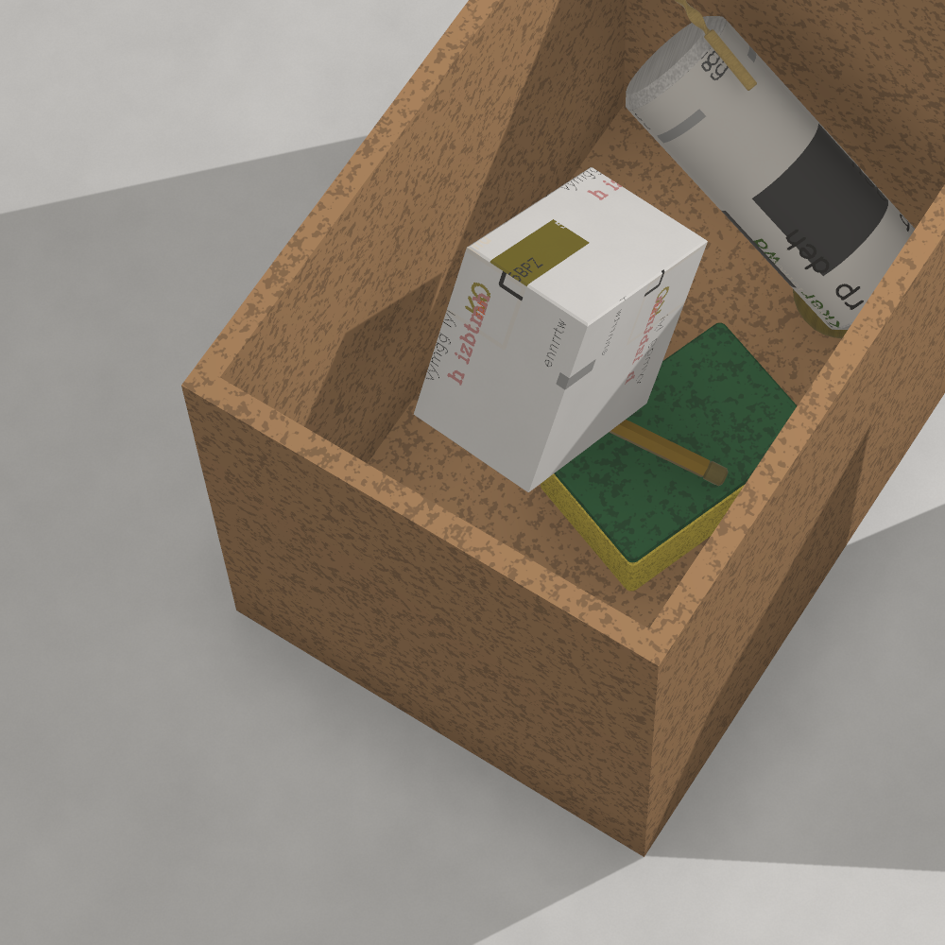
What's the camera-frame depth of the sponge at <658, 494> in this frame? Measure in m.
1.36 m
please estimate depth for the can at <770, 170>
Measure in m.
1.33 m
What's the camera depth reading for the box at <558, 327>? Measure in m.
1.25 m
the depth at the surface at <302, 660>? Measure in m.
1.38 m
